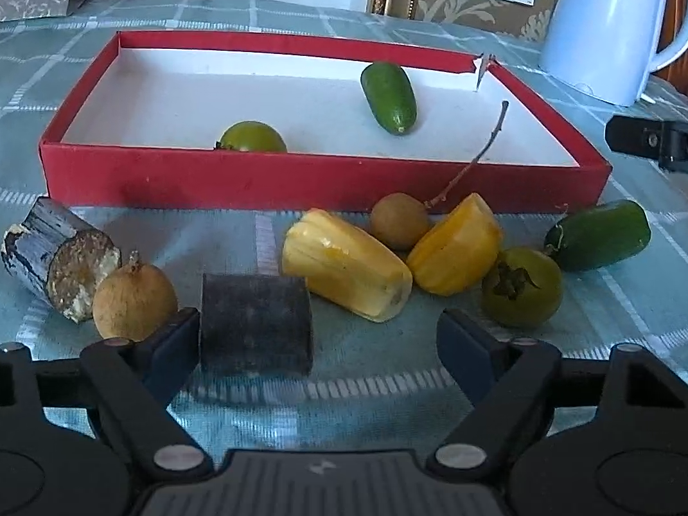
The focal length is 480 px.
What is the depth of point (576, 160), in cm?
28.8
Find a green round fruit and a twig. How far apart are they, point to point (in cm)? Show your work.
Green round fruit: at (248, 137), depth ≈ 21.9 cm
Twig: at (438, 195), depth ≈ 23.6 cm
Gap across the image ≈ 9.6 cm
Depth gap = 23.6 - 21.9 = 1.7 cm
Total distance = sqrt(gap across the image^2 + depth gap^2) = sqrt(9.6^2 + 1.7^2) = 9.7 cm
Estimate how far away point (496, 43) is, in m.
0.638
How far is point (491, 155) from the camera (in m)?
0.316
